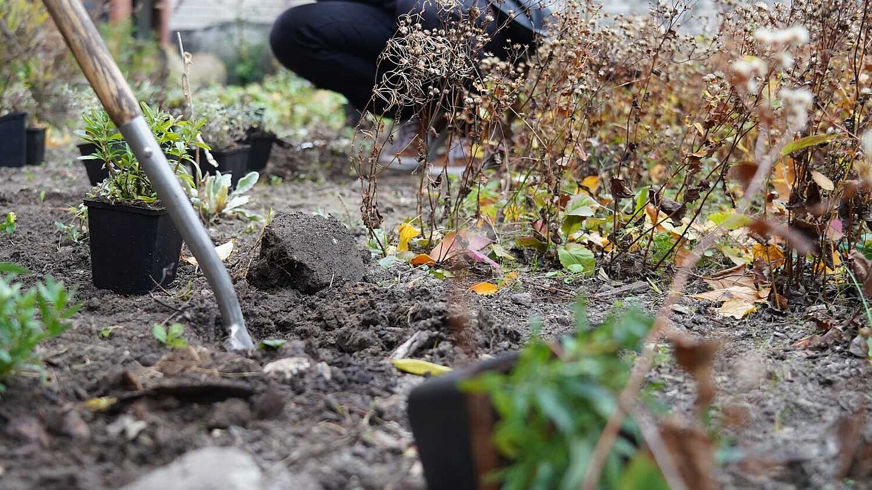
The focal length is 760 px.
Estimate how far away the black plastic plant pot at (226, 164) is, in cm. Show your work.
Edge pixels: (200, 165), (247, 165)
True size: about 23.3 cm
Size in the image = 247 - 200 = 47 px
Depth = focal length * true size / size in the image = 760 * 23.3 / 47 = 376.8 cm
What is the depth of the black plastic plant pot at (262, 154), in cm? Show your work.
Edge pixels: (264, 130), (249, 171)
True size: about 24.3 cm
Size in the image = sqrt((264 - 249)^2 + (171 - 130)^2) = 44 px
Depth = focal length * true size / size in the image = 760 * 24.3 / 44 = 419.7 cm
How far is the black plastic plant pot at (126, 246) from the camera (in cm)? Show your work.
Edge pixels: (88, 244), (182, 244)
True size: about 26.7 cm
Size in the image = 182 - 88 = 94 px
Depth = focal length * true size / size in the image = 760 * 26.7 / 94 = 215.9 cm
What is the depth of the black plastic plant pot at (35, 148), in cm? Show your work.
Edge pixels: (36, 127), (35, 165)
True size: about 23.0 cm
Size in the image = sqrt((36 - 35)^2 + (165 - 127)^2) = 38 px
Depth = focal length * true size / size in the image = 760 * 23.0 / 38 = 460.0 cm
